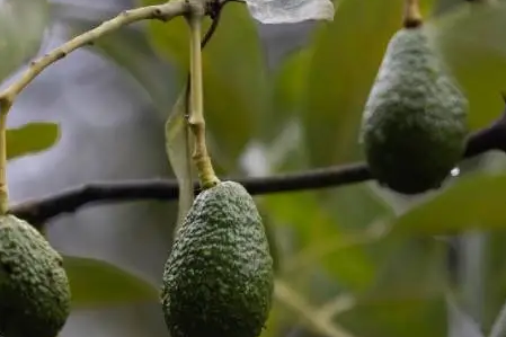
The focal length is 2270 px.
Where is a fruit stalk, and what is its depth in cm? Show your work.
Location: (197, 107)
Edges: (192, 11), (203, 189)
Size in pixels = sqrt((203 - 192)^2 + (189 - 11)^2) = 178 px
Actual size ≈ 9.3 cm
Distance from the camera = focal length * actual size / size in pixels = 2270 * 9.3 / 178 = 118.6 cm
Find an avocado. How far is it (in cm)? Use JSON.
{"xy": [218, 276], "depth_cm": 112.8}
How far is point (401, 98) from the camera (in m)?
1.15
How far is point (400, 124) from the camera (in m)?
1.15
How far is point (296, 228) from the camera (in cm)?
177.1
